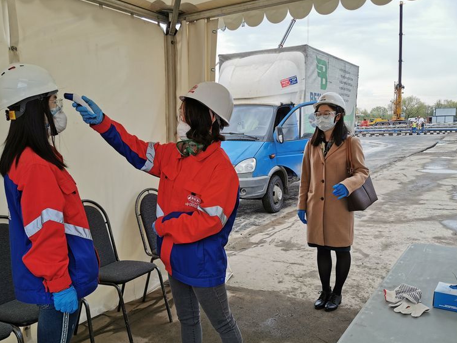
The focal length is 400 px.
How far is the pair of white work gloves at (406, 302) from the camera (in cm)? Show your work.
Edges: (383, 289), (429, 309)
True size ≈ 19.9 cm
Size in the image = sqrt((429 - 383)^2 + (309 - 289)^2) = 50 px
Depth = focal length * true size / size in the image = 400 * 19.9 / 50 = 159.2 cm
